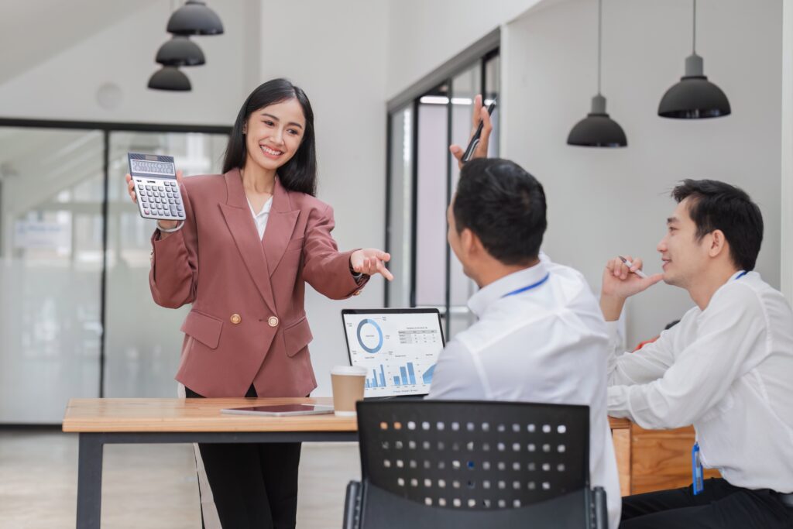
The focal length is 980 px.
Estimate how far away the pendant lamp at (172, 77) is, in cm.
642.6
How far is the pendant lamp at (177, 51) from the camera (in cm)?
560.5
